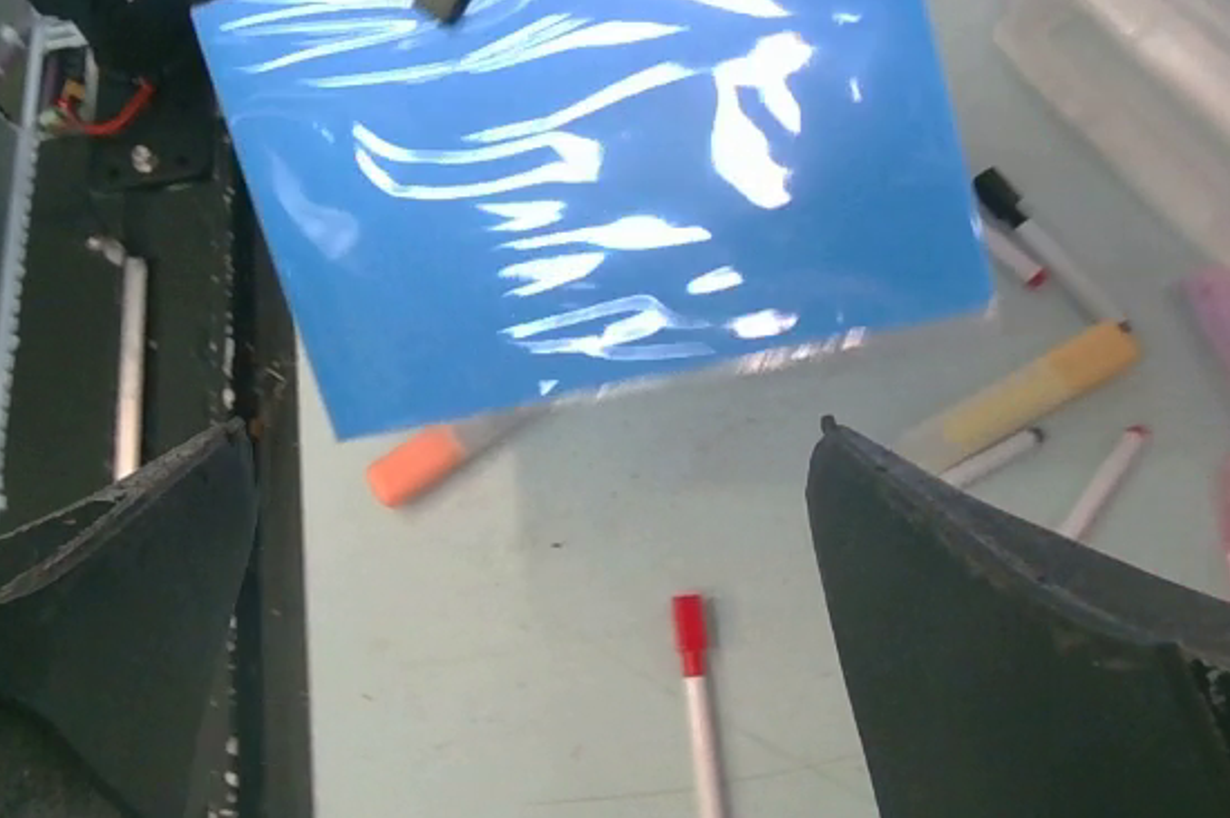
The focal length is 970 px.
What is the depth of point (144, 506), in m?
0.106
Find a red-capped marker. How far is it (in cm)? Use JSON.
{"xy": [687, 604], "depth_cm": 41.5}
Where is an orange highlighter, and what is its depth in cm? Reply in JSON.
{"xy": [410, 470], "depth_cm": 44.6}
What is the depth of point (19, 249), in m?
0.533
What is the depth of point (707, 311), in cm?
27.9
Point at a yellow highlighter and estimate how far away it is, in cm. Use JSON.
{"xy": [1094, 356], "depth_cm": 44.2}
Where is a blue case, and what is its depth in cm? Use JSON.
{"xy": [607, 188], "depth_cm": 28.1}
